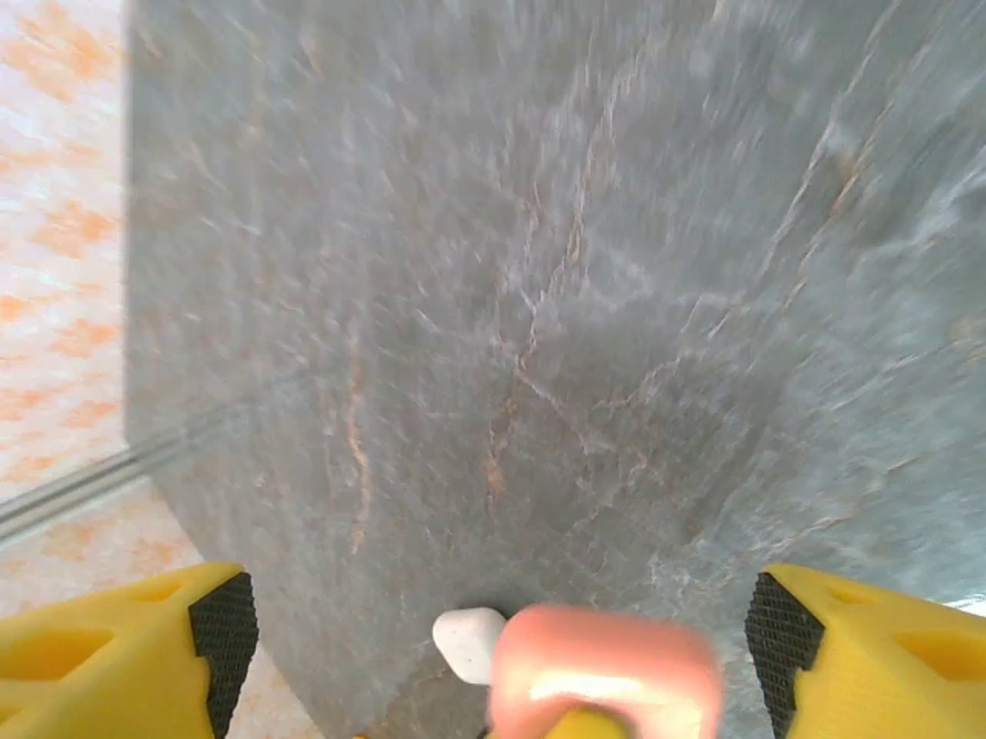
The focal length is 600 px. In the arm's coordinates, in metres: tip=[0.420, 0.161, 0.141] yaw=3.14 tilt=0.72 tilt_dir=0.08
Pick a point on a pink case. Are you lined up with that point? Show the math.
Pink case: at (604, 670)
Spot straight below the gripper: (781, 329)
Gap right in the picture ≈ 0.001 m
Gap up in the picture ≈ -0.062 m
Picture right, in the arm's axes = (cos(yaw), sin(yaw)) = (cos(3.14), sin(3.14)) = (-1.000, 0.002)
Picture up, in the arm's axes = (-sin(yaw), cos(yaw)) = (-0.002, -1.000)
Move = gap right × picture right + gap up × picture up = 0.001 × (-1.000, 0.002) + (-0.062) × (-0.002, -1.000) = (-0.001, 0.062) m
Target = tip + move = (0.420, 0.161) + (-0.001, 0.062) = (0.419, 0.223) m
Distance to move = √((-0.001)² + 0.062²) = 0.062 m
Lined up (within 0.02 m)? 0.062 ≥ 0.02, so no
